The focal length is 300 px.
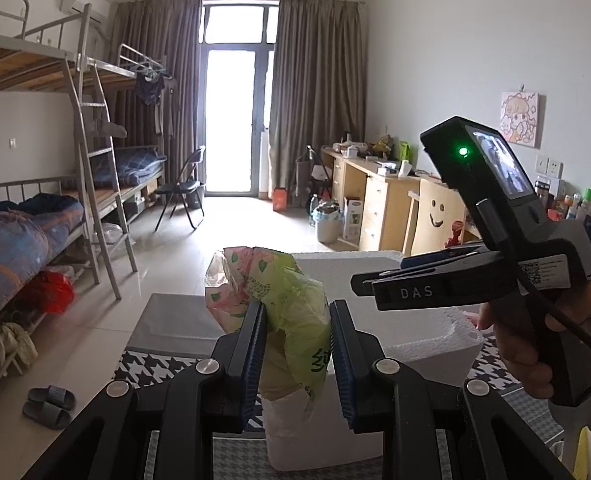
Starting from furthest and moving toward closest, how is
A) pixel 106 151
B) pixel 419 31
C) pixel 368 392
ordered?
pixel 419 31 → pixel 106 151 → pixel 368 392

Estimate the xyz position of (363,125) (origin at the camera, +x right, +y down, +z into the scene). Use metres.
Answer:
(0.878, -1.463, 3.612)

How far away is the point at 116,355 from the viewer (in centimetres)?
121.5

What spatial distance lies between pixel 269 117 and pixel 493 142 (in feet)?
12.06

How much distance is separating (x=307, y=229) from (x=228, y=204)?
114.6cm

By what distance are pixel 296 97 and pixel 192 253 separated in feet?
7.52

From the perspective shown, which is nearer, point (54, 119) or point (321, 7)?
point (54, 119)

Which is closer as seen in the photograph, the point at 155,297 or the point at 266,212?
the point at 155,297

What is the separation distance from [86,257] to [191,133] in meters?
2.09

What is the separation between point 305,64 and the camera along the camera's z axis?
3.25m

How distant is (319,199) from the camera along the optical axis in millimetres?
3039

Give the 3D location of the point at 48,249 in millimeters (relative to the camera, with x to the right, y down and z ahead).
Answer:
(-1130, 53, 1046)

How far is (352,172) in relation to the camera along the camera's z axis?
2621 mm

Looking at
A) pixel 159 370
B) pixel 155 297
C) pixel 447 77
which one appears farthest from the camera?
pixel 447 77

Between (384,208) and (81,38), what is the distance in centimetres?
222.9

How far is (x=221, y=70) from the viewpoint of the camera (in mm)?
3298

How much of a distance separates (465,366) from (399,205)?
1761mm

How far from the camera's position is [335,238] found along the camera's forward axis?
2.73 m

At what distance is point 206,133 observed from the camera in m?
3.55

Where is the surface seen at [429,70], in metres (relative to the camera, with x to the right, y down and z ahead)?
(1.119, -1.399, 2.051)

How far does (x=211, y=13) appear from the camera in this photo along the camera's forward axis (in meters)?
2.97

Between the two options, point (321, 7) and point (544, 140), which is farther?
point (321, 7)

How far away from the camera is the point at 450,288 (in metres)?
0.14
